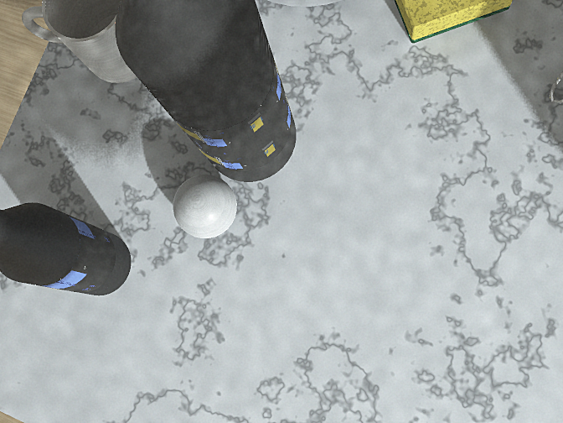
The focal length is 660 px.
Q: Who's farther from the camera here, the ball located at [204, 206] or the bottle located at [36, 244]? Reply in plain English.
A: The ball, it's more distant.
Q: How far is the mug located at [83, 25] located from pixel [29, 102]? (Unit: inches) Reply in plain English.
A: Just about 3.8 inches.
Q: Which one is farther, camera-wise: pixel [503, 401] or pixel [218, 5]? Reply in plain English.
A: Probably pixel [503, 401].
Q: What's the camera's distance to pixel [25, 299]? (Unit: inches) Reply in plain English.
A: Looks like 24.4 inches.
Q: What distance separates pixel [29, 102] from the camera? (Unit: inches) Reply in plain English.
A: 26.0 inches, roughly.
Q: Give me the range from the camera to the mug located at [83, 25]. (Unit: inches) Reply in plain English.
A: Its depth is about 25.4 inches.
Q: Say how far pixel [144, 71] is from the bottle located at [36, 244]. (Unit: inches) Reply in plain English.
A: Best guess: 6.1 inches.
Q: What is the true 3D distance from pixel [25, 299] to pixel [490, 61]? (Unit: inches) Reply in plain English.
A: Straight line: 19.1 inches.
